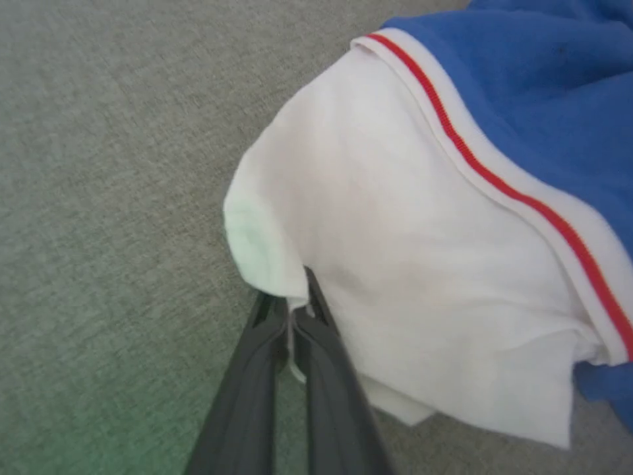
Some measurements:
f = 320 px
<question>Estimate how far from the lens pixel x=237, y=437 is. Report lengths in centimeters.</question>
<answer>about 5.5 centimeters</answer>
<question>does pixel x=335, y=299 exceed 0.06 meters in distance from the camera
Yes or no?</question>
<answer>yes</answer>
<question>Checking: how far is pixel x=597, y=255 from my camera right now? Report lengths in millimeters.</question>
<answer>about 107 millimeters</answer>
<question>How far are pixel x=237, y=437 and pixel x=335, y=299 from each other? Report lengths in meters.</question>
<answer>about 0.055 meters</answer>
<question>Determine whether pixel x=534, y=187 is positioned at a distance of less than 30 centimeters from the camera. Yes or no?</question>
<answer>yes</answer>
